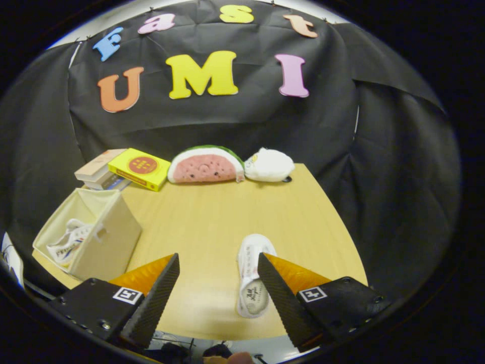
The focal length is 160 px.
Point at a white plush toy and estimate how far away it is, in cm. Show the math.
Pixel: (269, 165)
Edge pixels: (244, 162), (294, 168)
Apparent size = √((294 − 244)² + (168 − 162)²) = 50 px
True size ≈ 19.5 cm
Distance from the camera = focal length × true size ÷ apparent size = 160 × 19.5 ÷ 50 = 62.4 cm
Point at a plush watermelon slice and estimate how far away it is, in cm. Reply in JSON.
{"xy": [206, 165], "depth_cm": 59.7}
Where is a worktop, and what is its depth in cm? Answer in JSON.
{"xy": [207, 217], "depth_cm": 48.4}
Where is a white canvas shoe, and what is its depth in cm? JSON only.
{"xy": [252, 276], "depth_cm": 22.9}
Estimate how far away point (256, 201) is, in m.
0.539
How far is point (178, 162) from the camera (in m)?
0.592
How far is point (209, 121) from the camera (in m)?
0.781
